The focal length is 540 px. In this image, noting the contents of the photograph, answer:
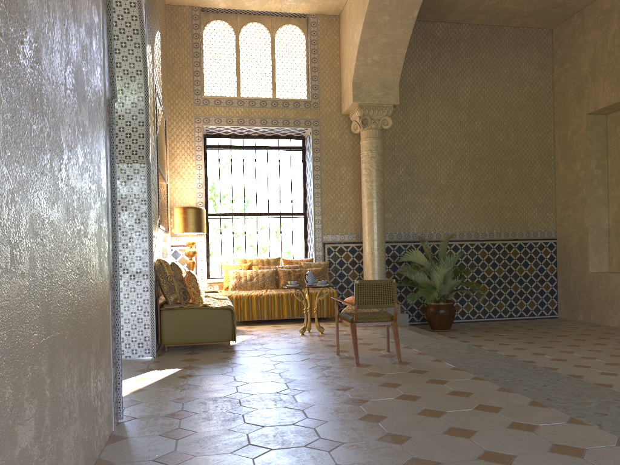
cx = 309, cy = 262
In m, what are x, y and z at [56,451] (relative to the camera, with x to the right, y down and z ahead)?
(-1.46, 1.10, 3.10)

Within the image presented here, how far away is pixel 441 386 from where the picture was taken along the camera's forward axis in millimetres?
6279

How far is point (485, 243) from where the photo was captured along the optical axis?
595 inches

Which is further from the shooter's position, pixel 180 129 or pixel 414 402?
pixel 180 129

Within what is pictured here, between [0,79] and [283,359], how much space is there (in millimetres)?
6334

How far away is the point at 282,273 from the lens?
1330cm

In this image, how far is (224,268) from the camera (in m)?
13.3

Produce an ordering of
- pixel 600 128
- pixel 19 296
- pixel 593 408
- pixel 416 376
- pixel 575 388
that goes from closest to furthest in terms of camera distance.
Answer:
pixel 19 296 < pixel 593 408 < pixel 575 388 < pixel 416 376 < pixel 600 128

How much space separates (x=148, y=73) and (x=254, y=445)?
250 inches

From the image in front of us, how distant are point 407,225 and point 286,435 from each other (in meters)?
10.7

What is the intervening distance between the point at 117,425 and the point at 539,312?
13.4 m

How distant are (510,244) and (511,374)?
30.2 feet

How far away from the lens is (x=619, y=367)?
876cm

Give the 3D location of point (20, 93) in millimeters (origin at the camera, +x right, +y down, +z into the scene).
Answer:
(-1423, -830, 2634)

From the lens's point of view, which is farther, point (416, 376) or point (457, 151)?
point (457, 151)

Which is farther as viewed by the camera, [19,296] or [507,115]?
[507,115]

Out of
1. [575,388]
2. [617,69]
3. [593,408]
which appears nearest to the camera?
[593,408]

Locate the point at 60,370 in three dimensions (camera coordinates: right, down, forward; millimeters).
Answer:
(-1498, 650, 3216)

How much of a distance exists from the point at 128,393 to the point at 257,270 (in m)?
7.12

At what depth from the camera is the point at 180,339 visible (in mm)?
9032

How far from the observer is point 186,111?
13.5 m

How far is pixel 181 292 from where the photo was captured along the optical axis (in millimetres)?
9224

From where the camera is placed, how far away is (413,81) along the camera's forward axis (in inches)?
578
